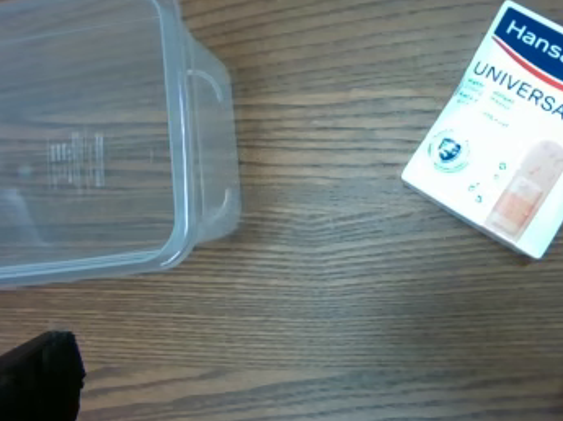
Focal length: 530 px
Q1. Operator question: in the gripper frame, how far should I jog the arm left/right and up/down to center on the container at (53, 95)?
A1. Left by 18.6 cm / down by 3.2 cm

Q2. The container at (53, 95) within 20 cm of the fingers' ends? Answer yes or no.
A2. No

